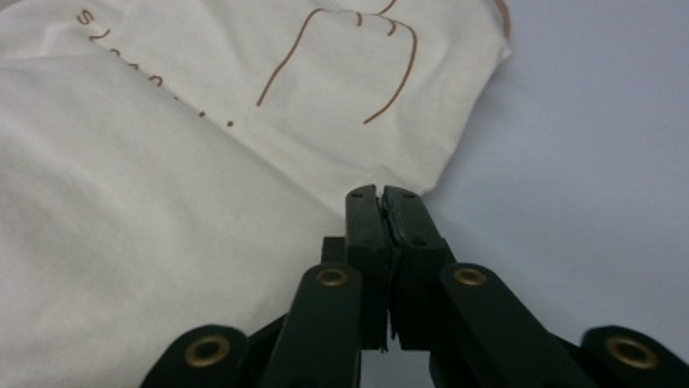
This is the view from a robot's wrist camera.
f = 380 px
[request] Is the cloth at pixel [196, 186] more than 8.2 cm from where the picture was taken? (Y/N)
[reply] Y
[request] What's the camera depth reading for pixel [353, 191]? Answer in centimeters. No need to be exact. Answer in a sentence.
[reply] The estimated depth of pixel [353, 191] from the camera is 10 cm.
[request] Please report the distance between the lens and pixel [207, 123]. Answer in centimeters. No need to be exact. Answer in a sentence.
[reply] Relative to the camera, pixel [207, 123] sits at a depth of 13 cm.
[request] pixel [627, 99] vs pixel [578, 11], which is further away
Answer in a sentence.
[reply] Looking at pixel [627, 99] and pixel [578, 11], the one further back is pixel [578, 11].
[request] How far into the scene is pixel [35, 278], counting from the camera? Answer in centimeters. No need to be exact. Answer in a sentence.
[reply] Measured from the camera, pixel [35, 278] is 10 cm away.
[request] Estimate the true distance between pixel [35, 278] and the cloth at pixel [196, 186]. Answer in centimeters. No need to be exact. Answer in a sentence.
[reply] Between pixel [35, 278] and the cloth at pixel [196, 186], the distance is 5 cm.
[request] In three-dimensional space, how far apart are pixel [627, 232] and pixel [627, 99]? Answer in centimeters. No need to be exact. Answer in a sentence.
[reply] Measured point to point, pixel [627, 232] and pixel [627, 99] are 6 cm apart.
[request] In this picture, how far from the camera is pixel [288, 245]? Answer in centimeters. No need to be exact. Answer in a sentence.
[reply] By my estimate, pixel [288, 245] is 10 cm from the camera.
